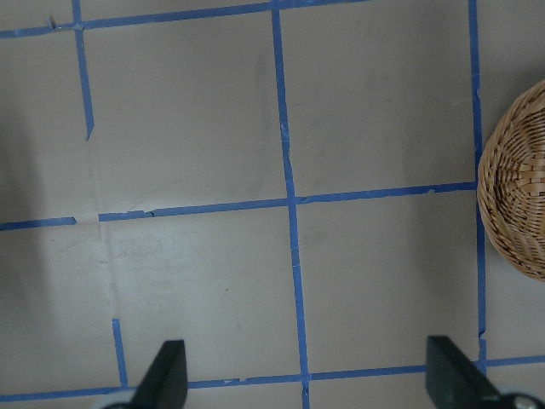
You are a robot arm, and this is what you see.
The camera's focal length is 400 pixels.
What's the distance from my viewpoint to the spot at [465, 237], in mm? around 505 mm
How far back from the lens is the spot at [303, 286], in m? around 0.518 m
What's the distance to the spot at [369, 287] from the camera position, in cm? around 51.6 cm
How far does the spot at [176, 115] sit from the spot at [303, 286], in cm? around 27.1 cm
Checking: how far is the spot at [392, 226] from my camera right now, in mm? around 505 mm
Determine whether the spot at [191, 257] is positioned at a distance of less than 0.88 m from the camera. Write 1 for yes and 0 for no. 1
